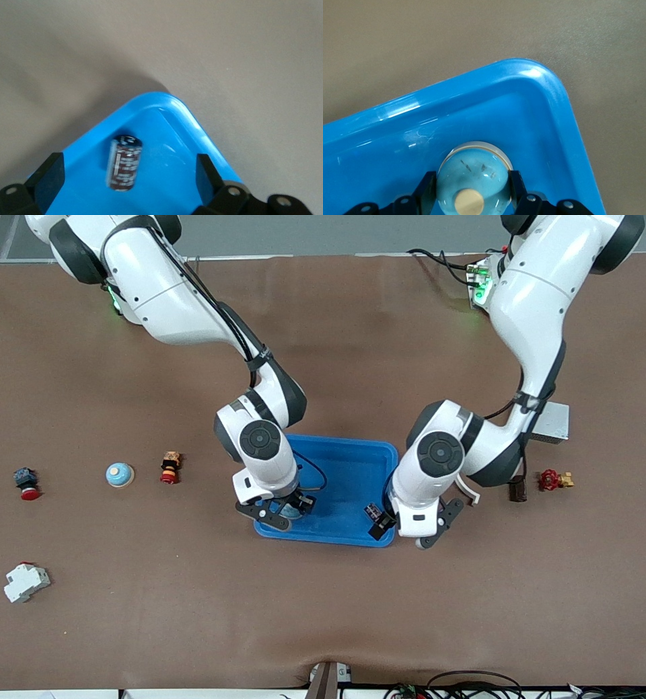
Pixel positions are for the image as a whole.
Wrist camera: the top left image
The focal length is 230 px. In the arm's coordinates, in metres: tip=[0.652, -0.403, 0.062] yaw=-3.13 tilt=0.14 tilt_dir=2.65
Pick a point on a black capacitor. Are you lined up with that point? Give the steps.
Black capacitor: pixel (124, 161)
Where the gripper would land: (127, 140)
Error right in the image ≈ -0.004 m
Error up in the image ≈ -0.016 m
Image right, in the arm's axes = (cos(yaw), sin(yaw)) = (cos(-3.13), sin(-3.13)) = (-1.000, -0.012)
Image up, in the arm's axes = (-sin(yaw), cos(yaw)) = (0.012, -1.000)
Move = error right × image right + error up × image up = -0.004 × (-1.000, -0.012) + (-0.016) × (0.012, -1.000) = (0.004, 0.016) m
New position = tip + move = (0.652, -0.403) + (0.004, 0.016) = (0.656, -0.387) m
Distance to move = √(0.004² + 0.016²) = 0.016 m
Lined up (within 0.02 m)? 0.016 < 0.02, so yes
